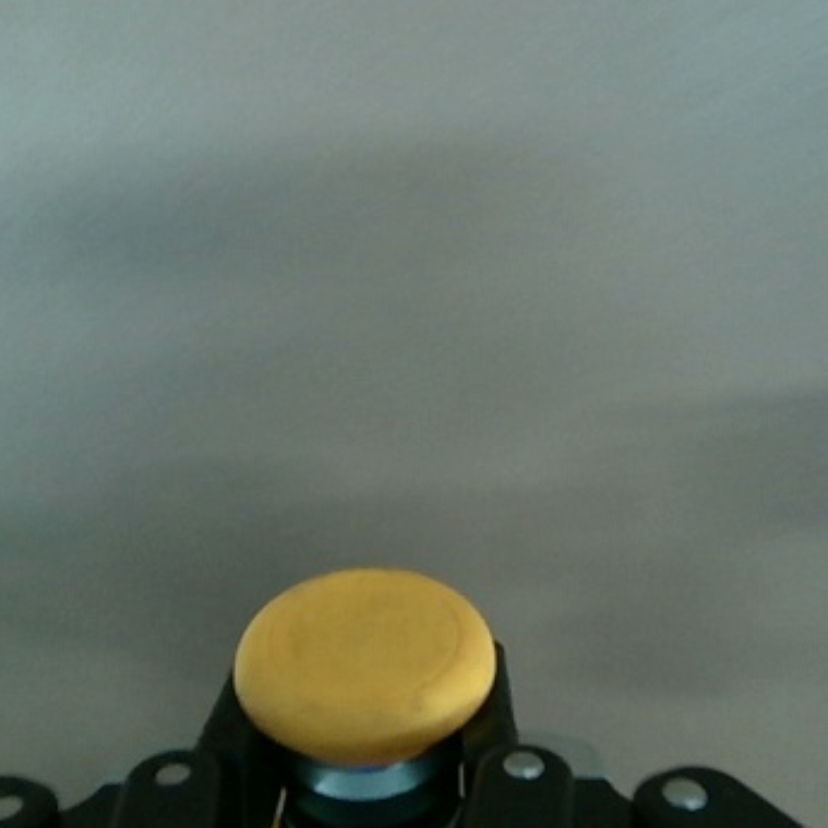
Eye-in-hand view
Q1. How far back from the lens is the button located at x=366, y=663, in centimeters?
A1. Around 14.0 centimeters.

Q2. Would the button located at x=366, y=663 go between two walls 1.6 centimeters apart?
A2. No.

